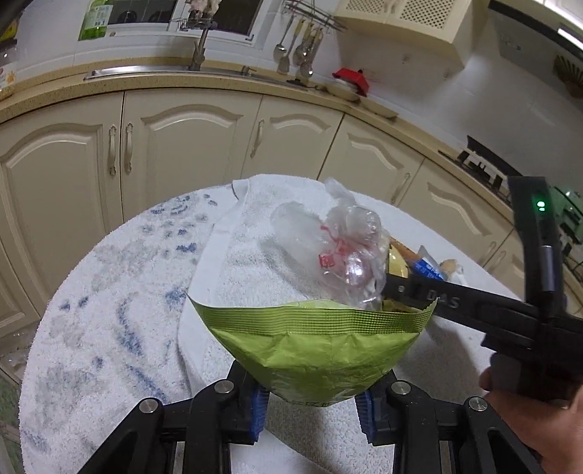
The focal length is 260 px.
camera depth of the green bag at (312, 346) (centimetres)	6.3
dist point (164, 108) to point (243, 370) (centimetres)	59.1
